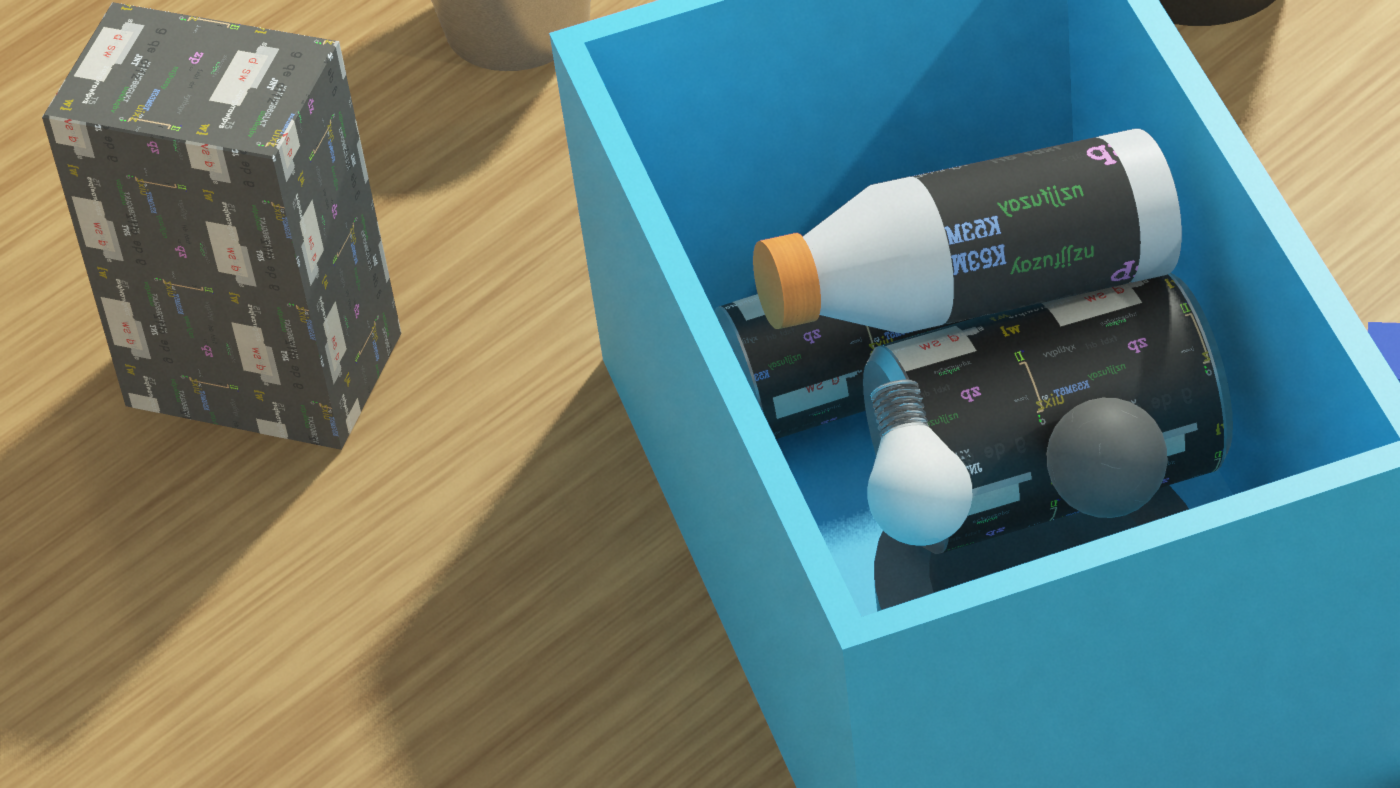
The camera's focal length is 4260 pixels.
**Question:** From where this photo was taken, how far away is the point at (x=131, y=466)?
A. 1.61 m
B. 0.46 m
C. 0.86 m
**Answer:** A

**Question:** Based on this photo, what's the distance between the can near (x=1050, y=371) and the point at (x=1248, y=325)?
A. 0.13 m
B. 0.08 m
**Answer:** B

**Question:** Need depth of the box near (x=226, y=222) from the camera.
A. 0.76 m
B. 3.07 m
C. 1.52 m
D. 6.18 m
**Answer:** C

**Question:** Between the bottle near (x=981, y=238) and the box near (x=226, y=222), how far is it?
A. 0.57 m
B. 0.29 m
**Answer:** B

